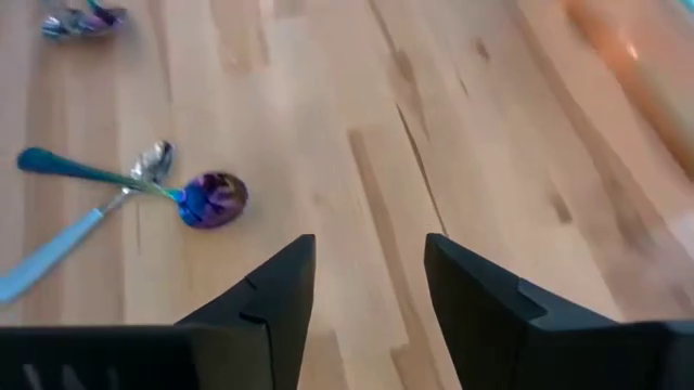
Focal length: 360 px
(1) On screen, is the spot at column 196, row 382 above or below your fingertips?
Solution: In the image, the spot at column 196, row 382 is below the fingertips.
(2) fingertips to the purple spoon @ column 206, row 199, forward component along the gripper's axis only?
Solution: Ignoring sideways offset, the purple spoon @ column 206, row 199 is ahead of the fingertips along the approach axis by 134 millimeters.
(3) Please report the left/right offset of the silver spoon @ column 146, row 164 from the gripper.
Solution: Measured sideways from the fingers, the position of the silver spoon @ column 146, row 164 is 166 millimeters to the left.
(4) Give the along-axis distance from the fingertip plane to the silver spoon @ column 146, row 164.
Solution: To be level with the silver spoon @ column 146, row 164, the gripper must still advance 167 millimeters.
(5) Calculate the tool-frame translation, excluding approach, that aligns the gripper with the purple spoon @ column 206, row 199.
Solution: The alignment correction needed for the purple spoon @ column 206, row 199 in gripper coordinates is 109 millimeters to the left and 34 millimeters down.
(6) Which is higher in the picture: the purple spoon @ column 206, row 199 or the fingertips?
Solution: In the picture, the purple spoon @ column 206, row 199 appears higher than the fingertips.
